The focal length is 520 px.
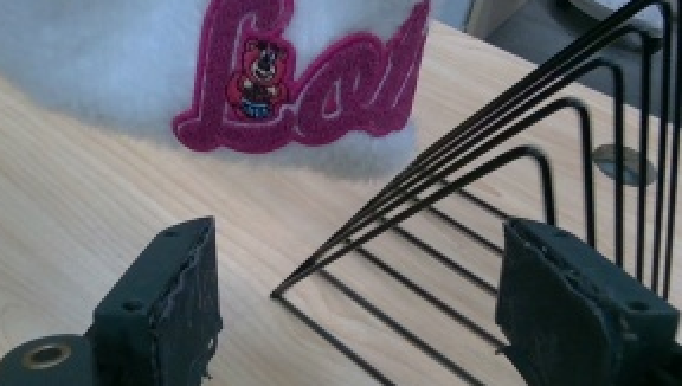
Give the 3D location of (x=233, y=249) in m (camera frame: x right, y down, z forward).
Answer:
(-0.070, 0.037, 0.327)

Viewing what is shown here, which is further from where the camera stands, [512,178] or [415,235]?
[512,178]

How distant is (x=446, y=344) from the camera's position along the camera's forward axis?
29.8cm

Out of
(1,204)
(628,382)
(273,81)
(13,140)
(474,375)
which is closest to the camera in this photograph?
(628,382)

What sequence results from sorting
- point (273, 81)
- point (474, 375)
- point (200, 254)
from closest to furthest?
point (200, 254) < point (273, 81) < point (474, 375)

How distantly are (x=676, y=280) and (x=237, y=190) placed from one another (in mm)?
302

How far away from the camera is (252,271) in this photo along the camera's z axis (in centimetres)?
31.8

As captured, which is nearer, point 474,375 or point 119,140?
point 474,375

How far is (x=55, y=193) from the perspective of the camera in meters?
0.344

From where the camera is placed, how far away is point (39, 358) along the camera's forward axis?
0.063 m

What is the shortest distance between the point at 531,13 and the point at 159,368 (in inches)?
80.62

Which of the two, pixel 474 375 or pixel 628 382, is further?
pixel 474 375

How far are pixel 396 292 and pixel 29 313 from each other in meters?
0.216

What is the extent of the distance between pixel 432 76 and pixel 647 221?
0.213 meters

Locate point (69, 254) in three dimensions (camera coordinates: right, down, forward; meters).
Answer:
(-0.170, 0.038, 0.312)

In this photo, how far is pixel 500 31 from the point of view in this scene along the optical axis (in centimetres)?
176.9

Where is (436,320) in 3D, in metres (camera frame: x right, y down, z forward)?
(0.057, 0.077, 0.307)

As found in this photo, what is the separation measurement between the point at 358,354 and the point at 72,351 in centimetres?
23.8

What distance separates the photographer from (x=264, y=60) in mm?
173

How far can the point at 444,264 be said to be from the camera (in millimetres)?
336

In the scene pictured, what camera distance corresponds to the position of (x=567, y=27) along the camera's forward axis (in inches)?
71.92

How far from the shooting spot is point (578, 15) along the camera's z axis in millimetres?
1891

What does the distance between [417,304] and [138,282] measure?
0.257 m
